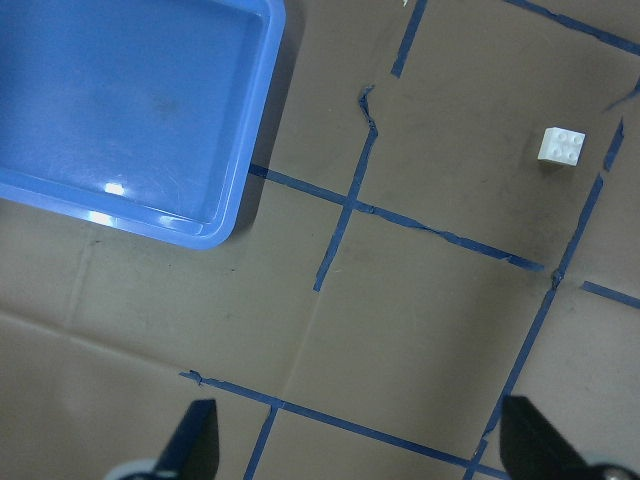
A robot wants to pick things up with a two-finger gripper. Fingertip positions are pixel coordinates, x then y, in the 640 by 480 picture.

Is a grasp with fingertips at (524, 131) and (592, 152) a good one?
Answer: Yes

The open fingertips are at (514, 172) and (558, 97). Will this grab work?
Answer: No

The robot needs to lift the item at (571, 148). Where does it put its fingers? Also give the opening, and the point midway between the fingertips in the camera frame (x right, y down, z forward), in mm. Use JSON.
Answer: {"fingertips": [[531, 141], [583, 153]], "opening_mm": 55, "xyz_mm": [237, -93, 467]}

